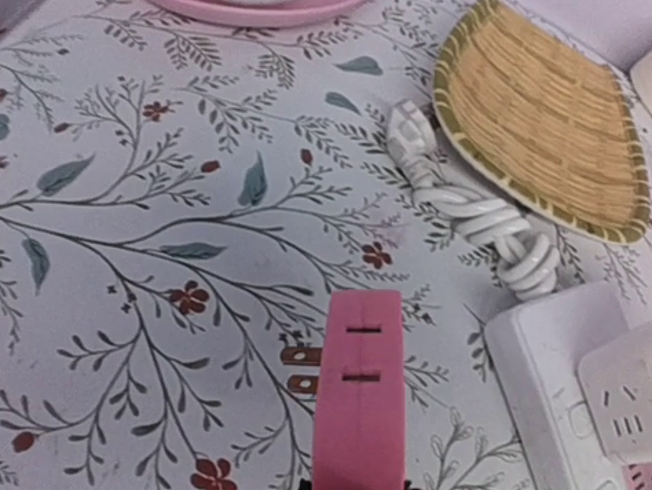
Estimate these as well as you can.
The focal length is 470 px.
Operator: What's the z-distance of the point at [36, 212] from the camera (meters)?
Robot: It's 0.192 meters away.
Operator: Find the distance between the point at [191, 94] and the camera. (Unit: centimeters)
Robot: Close to 24.3 centimeters.
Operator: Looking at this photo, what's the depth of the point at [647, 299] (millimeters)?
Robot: Roughly 266 millimeters.
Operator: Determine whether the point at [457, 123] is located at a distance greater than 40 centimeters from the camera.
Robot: no
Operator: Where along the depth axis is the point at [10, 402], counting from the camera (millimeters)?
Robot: Approximately 154 millimeters.
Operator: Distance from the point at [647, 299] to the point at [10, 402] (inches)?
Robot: Straight line: 14.4 inches.
